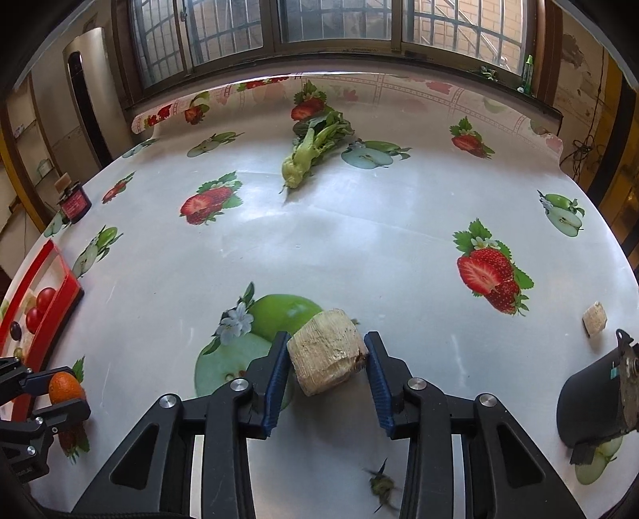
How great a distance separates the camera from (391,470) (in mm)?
88

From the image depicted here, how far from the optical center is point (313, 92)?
0.329 m

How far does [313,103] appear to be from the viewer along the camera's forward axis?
0.340 meters

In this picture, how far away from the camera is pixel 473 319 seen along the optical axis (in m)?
0.134

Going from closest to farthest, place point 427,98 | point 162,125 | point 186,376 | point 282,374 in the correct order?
point 282,374, point 186,376, point 427,98, point 162,125

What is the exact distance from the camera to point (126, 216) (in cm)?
22.8

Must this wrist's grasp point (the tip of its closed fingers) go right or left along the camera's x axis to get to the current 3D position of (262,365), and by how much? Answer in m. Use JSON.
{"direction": "left", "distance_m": 0.026}

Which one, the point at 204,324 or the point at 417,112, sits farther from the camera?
the point at 417,112

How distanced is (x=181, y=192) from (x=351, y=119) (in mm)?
270

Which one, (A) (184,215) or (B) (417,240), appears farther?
(A) (184,215)

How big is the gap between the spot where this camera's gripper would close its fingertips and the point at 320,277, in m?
0.046

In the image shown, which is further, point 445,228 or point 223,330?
point 445,228

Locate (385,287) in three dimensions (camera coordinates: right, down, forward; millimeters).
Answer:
(38, 8, 153)

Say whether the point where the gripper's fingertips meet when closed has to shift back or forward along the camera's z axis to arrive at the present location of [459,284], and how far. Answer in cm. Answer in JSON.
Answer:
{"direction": "forward", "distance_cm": 2.2}

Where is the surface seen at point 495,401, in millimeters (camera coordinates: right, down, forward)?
(59, 44, 61)

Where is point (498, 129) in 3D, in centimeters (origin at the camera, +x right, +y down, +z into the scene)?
(28.4, -24.0, 27.6)

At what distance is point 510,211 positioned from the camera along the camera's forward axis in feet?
0.654

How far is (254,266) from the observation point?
16.7 cm

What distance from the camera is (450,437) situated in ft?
0.168

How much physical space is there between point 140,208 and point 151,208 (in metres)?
0.026

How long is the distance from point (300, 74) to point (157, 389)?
1.365 feet

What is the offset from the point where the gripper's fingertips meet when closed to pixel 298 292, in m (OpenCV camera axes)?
(-0.018, -0.026, 0.024)

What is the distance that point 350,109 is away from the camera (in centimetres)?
33.2

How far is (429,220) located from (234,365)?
180 millimetres

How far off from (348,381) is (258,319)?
0.210ft

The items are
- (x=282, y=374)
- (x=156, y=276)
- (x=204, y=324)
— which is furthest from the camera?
(x=156, y=276)

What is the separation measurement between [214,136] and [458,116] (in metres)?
0.417
